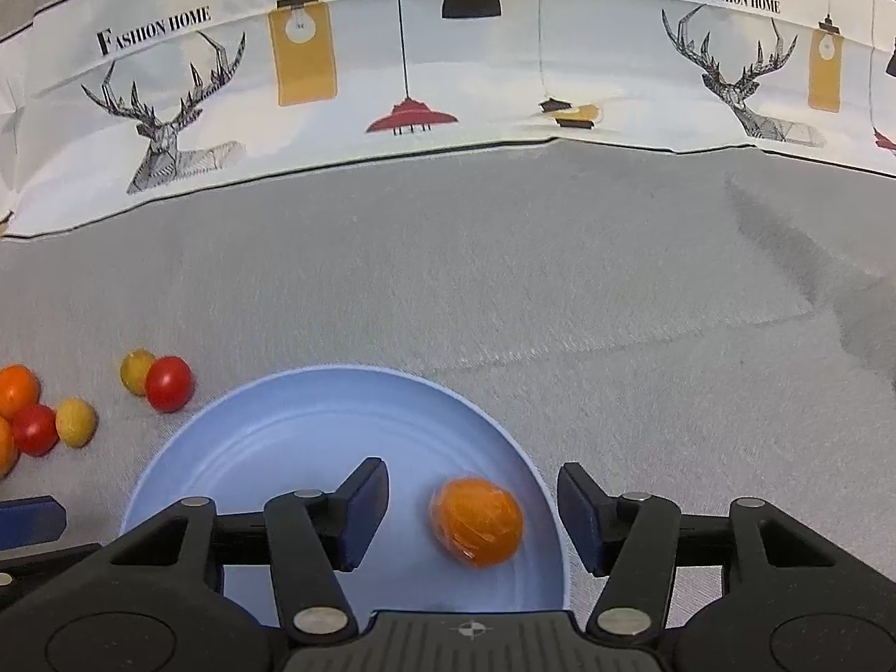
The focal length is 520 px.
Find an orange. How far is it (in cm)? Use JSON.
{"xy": [479, 530], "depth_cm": 19.5}
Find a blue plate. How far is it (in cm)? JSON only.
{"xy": [286, 434], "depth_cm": 24.7}
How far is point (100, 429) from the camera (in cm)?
25.2
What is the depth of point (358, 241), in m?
0.341
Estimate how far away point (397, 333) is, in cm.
29.6
